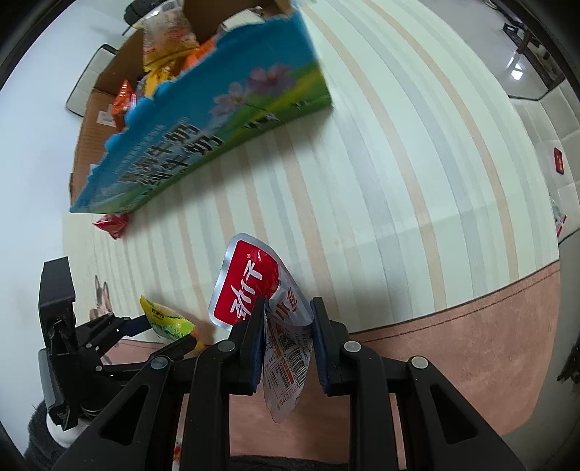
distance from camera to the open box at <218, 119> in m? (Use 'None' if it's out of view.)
around 0.153 m
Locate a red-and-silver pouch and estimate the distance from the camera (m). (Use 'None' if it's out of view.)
<250, 286>, 0.116 m
